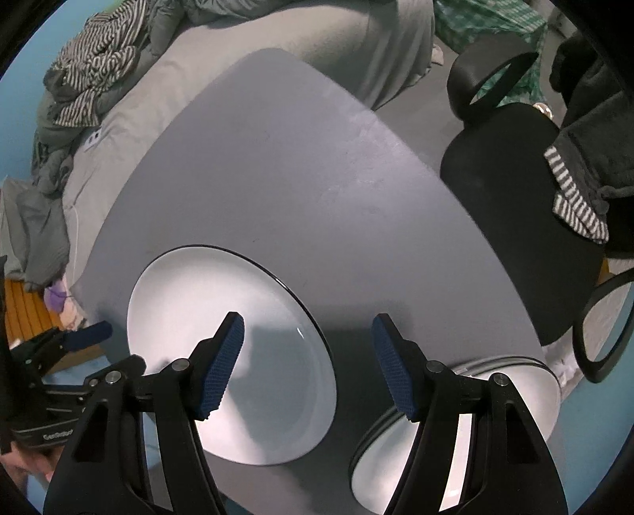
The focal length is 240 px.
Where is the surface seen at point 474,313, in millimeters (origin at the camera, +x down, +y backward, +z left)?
(33, -118, -98)

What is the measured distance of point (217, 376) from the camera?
0.252ft

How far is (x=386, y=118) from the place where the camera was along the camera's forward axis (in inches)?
29.83

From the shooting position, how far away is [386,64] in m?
0.566

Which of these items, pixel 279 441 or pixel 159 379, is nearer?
pixel 159 379

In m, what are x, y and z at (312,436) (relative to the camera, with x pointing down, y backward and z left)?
(0.125, -0.136, -0.003)

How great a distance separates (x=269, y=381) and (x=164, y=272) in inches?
4.09

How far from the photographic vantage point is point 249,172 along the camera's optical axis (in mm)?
144

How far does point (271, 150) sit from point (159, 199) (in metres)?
0.097

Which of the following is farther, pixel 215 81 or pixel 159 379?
pixel 215 81

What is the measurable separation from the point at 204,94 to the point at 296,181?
118 millimetres

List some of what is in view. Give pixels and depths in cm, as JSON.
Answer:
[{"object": "black chair", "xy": [510, 198], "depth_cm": 28.5}]

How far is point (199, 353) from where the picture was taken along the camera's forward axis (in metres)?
0.080

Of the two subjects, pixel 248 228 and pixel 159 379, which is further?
pixel 248 228

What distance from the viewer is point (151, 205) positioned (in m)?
0.162

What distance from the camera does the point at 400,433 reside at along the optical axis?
11.8 cm

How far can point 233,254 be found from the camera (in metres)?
0.142
